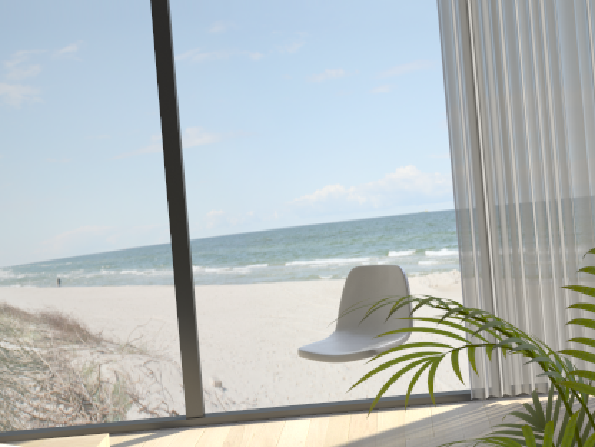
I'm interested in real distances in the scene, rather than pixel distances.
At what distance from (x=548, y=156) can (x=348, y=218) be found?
34.5ft

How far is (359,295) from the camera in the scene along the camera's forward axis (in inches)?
214

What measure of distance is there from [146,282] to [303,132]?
2668 mm

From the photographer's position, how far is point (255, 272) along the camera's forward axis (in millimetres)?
16058

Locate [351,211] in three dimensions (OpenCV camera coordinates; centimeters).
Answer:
(68, -16, 1598)

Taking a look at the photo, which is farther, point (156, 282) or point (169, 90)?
point (156, 282)

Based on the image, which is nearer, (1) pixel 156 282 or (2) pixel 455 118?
(2) pixel 455 118

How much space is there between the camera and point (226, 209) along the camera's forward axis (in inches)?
630

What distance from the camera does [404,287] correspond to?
529cm

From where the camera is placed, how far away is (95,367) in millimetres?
15833

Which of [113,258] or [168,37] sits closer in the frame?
[168,37]

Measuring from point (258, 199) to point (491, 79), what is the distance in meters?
10.6

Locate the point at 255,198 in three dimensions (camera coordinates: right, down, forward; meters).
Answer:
(-0.52, -0.32, 15.99)

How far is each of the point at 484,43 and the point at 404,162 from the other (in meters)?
10.4

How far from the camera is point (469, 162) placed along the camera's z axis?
555 cm

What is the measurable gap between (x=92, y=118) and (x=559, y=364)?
13988mm

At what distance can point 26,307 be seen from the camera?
51.0 feet

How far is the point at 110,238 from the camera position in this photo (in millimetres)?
15799

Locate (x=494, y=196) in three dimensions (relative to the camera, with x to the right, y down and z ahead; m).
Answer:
(0.86, -0.11, 5.50)

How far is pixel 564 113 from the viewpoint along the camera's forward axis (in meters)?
5.43

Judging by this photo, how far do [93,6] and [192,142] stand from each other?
2045mm
